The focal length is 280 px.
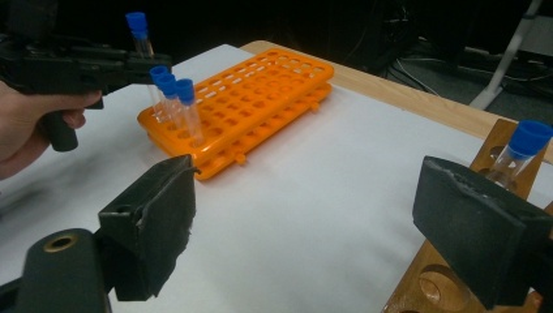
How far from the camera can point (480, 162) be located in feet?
0.644

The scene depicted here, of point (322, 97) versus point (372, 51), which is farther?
point (372, 51)

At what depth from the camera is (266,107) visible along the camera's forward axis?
0.330m

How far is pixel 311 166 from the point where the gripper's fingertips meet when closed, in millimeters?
213

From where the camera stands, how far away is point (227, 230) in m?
0.270

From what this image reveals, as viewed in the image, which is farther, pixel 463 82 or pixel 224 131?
pixel 463 82

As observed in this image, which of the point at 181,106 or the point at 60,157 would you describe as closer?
the point at 181,106

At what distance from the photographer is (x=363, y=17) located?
55.01 inches

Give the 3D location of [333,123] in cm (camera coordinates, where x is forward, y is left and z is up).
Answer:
(37.7, -7.6, 4.4)

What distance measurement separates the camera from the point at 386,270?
230mm

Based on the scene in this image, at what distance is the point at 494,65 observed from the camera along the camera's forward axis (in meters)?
1.676

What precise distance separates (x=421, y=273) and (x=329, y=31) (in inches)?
58.77

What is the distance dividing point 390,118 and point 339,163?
0.114 metres

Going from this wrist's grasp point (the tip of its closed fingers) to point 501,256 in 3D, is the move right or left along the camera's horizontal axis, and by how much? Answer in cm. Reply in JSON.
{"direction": "right", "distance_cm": 4.1}

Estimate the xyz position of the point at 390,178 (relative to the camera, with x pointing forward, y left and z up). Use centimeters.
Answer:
(30.2, -12.2, -2.4)

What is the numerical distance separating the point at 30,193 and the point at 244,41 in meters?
1.395

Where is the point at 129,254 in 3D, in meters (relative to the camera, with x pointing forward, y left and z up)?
(0.063, 0.033, -0.022)

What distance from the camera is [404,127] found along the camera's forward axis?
362mm

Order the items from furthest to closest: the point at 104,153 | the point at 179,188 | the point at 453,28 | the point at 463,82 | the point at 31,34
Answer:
the point at 463,82 > the point at 453,28 > the point at 104,153 > the point at 31,34 > the point at 179,188

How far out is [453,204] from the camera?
0.077 m

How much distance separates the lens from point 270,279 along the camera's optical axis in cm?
23.2

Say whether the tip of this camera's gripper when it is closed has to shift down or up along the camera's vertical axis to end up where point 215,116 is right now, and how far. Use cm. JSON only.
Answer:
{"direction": "up", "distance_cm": 5.3}

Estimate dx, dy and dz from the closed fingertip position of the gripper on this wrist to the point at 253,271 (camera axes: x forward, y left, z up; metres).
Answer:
(0.125, 0.028, -0.091)

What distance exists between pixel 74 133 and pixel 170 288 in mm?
196

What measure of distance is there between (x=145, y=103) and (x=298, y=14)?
1256 millimetres

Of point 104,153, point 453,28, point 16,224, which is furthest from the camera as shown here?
point 453,28

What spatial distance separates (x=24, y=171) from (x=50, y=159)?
29 mm
